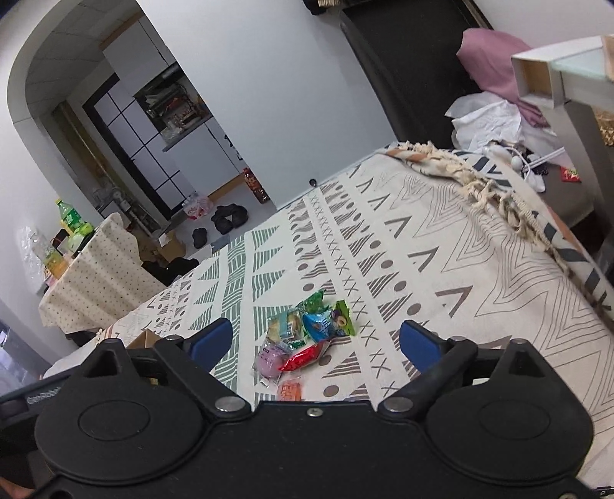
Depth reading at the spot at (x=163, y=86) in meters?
~2.34 m

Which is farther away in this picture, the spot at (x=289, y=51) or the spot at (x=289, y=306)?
the spot at (x=289, y=51)

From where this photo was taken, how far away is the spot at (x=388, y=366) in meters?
~0.28 m

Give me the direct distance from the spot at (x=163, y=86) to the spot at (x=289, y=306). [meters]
~3.08 m

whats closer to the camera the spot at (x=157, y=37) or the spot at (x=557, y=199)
the spot at (x=557, y=199)

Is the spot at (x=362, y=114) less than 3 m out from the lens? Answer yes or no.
yes

